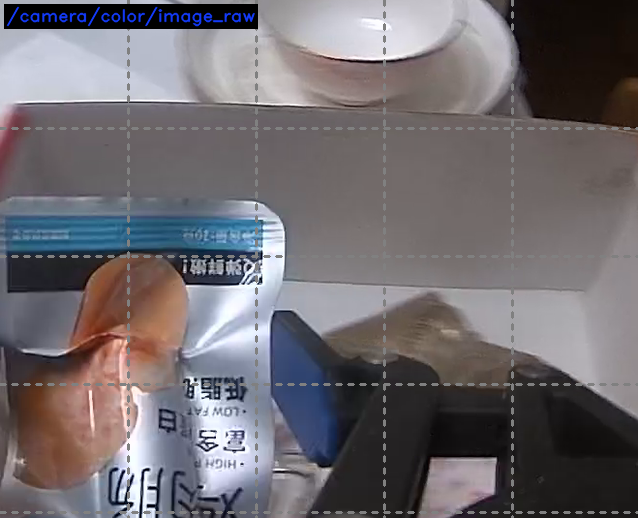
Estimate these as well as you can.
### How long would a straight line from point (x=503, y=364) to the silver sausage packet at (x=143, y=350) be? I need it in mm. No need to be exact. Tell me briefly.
About 190 mm.

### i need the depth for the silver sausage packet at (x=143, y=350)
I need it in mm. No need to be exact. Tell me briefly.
Maybe 137 mm.

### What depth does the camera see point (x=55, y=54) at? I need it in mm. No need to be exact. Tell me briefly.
475 mm from the camera.

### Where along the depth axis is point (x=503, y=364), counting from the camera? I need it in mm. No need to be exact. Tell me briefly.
I'd estimate 290 mm.

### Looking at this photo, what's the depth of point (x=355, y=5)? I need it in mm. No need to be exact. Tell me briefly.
Looks like 404 mm.

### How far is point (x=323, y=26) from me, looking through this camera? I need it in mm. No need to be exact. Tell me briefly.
It's roughly 404 mm from the lens.

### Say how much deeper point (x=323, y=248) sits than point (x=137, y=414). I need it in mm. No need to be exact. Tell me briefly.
By about 209 mm.

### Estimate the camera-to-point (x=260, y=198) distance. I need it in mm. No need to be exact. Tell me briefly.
It's about 318 mm away.

